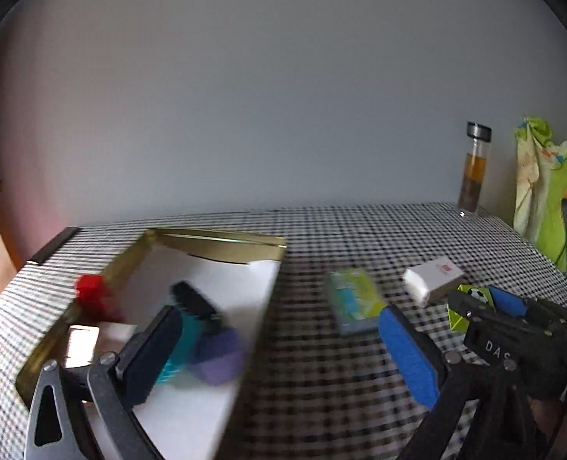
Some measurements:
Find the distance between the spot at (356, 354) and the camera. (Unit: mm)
It's about 169 millimetres away.
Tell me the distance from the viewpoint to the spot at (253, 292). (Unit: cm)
Maybe 23.1 centimetres.
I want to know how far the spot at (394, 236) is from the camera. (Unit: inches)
Depth: 13.4 inches.
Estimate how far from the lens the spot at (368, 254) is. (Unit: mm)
Depth: 299 millimetres.
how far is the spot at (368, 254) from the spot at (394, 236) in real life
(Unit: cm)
Somewhere around 7.6 centimetres.
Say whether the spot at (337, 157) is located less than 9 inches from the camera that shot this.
No
